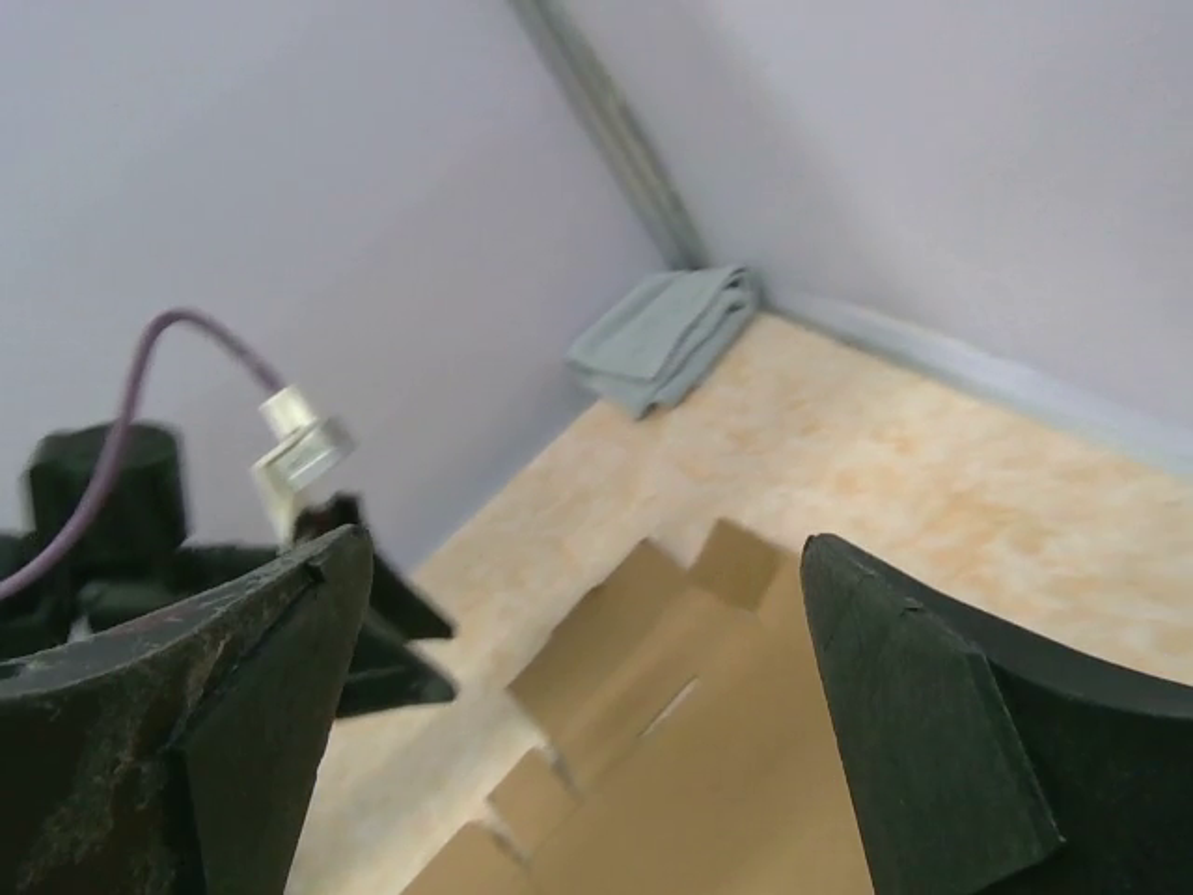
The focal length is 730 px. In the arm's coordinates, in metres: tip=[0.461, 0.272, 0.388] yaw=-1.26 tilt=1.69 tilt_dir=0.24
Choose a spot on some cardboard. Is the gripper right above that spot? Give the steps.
Cardboard: pixel (694, 778)
Where the gripper would land: below the image
Error right in the image ≈ -0.123 m
Error up in the image ≈ 0.121 m
Image right, in the arm's axes = (cos(yaw), sin(yaw)) = (cos(-1.26), sin(-1.26)) = (0.306, -0.952)
Image up, in the arm's axes = (-sin(yaw), cos(yaw)) = (0.952, 0.306)
Move = error right * image right + error up * image up = -0.123 * (0.306, -0.952) + 0.121 * (0.952, 0.306) = (0.078, 0.154) m
New position = tip + move = (0.461, 0.272) + (0.078, 0.154) = (0.539, 0.426) m
Length of the move = sqrt(0.078^2 + 0.154^2) = 0.173 m
Lined up (within 0.02 m)? 0.173 >= 0.02, so no
